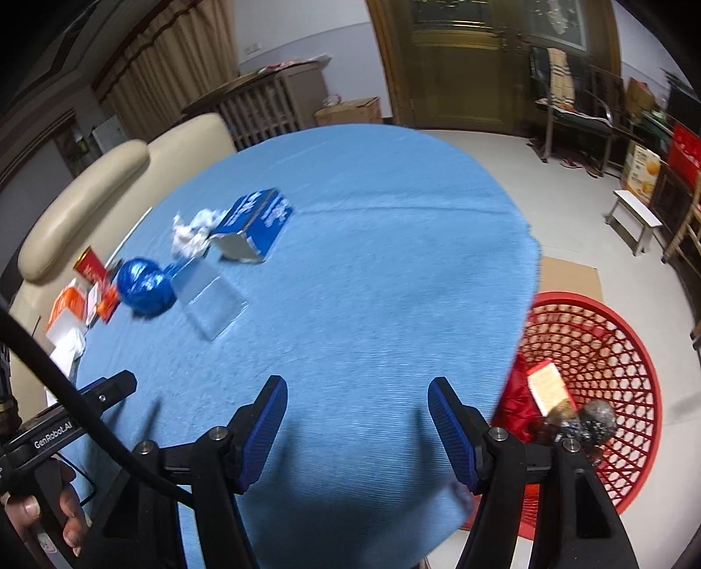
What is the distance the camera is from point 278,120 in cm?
165.8

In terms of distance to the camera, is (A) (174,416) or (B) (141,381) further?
(B) (141,381)

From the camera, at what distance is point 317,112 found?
1.789 metres

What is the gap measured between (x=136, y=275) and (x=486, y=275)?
1.191 ft

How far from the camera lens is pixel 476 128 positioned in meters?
1.855

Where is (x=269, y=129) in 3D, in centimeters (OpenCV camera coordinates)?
(-67.9, -143.7, 173.8)

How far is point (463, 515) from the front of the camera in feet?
0.362

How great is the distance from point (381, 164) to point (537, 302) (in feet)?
0.917

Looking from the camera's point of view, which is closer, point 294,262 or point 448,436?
point 448,436

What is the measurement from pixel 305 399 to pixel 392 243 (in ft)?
0.506

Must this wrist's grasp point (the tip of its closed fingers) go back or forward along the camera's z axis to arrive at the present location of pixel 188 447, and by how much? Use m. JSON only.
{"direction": "back", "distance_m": 0.062}

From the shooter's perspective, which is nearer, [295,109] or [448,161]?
[448,161]

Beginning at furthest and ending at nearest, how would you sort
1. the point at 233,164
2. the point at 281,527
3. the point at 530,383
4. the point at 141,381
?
the point at 233,164
the point at 530,383
the point at 141,381
the point at 281,527

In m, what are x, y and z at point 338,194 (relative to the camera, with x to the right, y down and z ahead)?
(-0.019, -0.142, 0.316)

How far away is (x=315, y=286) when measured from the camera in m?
0.229

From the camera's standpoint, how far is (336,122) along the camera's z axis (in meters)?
1.786

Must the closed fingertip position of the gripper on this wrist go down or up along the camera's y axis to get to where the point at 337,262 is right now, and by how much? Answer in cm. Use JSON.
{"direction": "up", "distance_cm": 7.8}

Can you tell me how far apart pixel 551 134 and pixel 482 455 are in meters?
2.132

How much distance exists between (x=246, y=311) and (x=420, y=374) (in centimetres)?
16.0

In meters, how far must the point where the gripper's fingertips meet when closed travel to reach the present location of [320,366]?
0.058

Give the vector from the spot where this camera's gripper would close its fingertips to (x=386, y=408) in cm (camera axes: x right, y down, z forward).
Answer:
(1.8, 2.3, 2.4)

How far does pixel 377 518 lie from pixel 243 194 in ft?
1.545

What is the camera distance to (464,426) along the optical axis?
0.078 m

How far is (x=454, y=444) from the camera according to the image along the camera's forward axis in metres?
0.080

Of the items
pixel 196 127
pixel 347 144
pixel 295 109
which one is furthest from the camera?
pixel 295 109

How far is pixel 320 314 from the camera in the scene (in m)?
0.210

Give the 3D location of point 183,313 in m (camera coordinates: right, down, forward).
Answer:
(-0.188, 0.005, 0.255)
